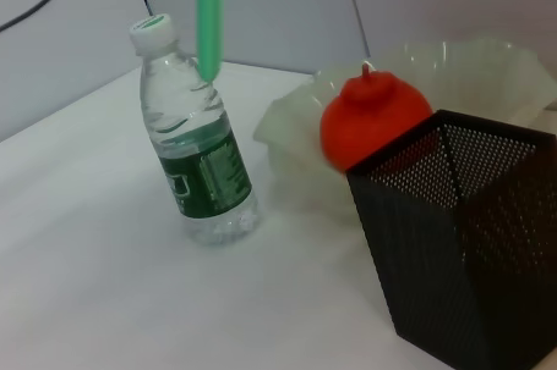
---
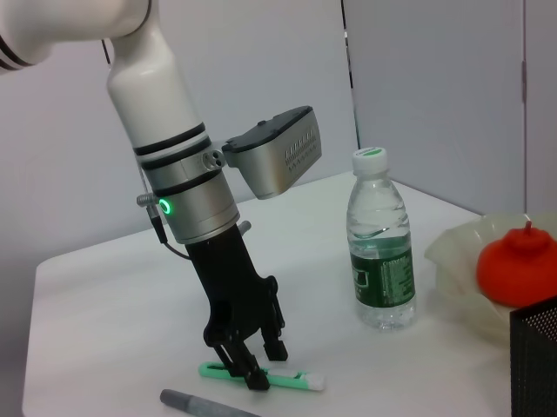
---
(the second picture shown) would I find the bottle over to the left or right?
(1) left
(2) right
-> 2
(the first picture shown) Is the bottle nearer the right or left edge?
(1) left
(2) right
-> 1
